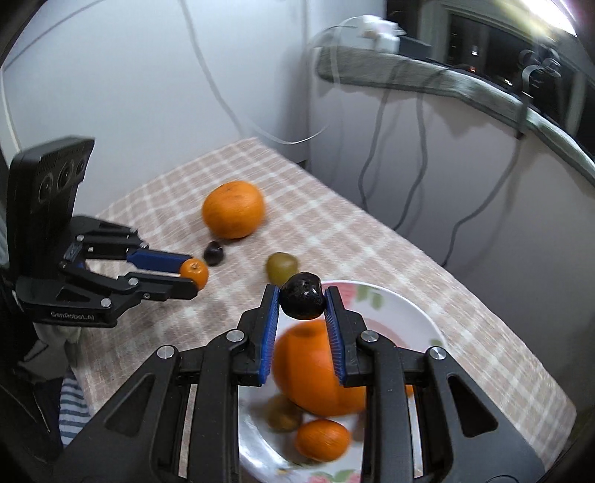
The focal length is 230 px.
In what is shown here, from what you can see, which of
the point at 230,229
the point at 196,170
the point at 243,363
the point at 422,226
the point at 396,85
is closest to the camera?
the point at 243,363

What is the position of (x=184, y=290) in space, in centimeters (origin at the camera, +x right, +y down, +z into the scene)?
(-8.2, 3.9, 14.5)

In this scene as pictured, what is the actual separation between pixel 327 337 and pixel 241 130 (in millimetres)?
453

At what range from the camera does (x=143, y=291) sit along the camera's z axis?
0.402ft

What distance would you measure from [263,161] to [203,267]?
26.7 centimetres

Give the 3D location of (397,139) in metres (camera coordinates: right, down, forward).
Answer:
(0.182, -0.178, 0.372)

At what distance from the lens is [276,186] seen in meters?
0.327

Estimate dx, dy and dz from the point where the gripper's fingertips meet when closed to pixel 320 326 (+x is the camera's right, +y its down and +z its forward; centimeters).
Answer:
(1.2, 2.0, 0.4)

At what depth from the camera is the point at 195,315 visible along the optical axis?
197 mm

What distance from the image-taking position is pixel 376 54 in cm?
29.2

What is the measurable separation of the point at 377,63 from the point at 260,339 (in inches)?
17.03

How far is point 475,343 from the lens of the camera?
16.0 centimetres

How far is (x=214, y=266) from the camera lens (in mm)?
239

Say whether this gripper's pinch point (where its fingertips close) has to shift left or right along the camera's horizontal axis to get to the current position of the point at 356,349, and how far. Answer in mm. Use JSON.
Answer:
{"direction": "right", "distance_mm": 20}

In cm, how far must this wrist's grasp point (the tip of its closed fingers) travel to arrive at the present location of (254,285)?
10.4

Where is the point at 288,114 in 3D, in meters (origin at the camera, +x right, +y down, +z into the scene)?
(-0.025, -0.289, 0.495)

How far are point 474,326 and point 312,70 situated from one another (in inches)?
21.66

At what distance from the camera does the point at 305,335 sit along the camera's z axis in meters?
0.128

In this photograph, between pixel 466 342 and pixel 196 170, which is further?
pixel 196 170

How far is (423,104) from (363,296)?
0.323m

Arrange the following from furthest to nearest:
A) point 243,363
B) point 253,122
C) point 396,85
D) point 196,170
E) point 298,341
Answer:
point 253,122 → point 196,170 → point 396,85 → point 298,341 → point 243,363

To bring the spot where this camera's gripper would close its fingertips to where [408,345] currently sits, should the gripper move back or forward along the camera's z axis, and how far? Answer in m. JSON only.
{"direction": "forward", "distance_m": 0.025}

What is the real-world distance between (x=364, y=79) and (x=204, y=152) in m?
0.344

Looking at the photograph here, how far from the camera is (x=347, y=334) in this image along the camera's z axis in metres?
0.081

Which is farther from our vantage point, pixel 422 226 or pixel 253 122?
pixel 253 122

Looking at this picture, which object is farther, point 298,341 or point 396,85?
point 396,85

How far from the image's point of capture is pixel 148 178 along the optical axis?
36.4cm
